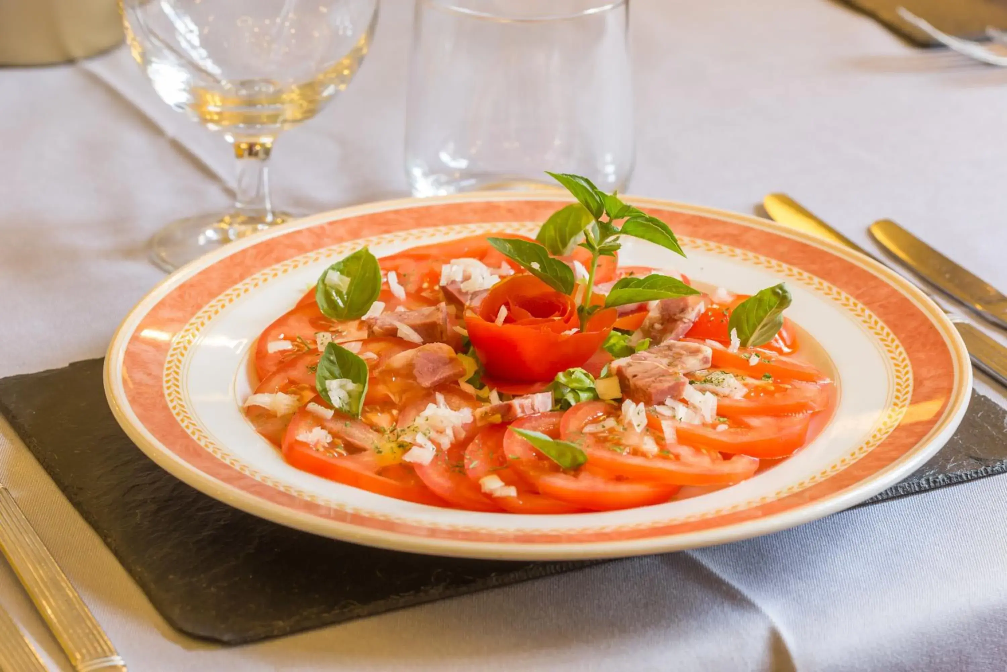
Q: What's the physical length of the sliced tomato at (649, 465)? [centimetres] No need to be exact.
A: It's 6 centimetres long.
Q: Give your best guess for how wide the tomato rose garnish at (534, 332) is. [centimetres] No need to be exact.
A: 5 centimetres, roughly.
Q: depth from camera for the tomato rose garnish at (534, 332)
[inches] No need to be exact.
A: It's about 23 inches away.
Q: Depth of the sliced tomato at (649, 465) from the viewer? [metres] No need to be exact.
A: 0.53 metres from the camera.
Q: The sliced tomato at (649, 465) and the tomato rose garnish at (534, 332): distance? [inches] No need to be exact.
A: Around 3 inches, point to point.
